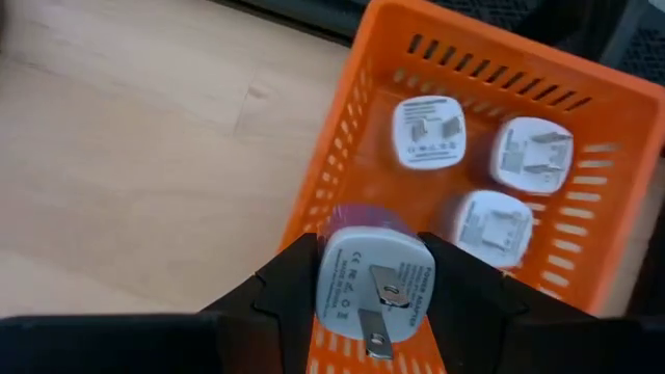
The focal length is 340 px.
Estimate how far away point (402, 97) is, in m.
0.17
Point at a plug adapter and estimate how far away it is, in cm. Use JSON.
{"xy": [375, 285], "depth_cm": 8.7}
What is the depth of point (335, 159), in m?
0.14
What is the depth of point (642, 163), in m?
0.12
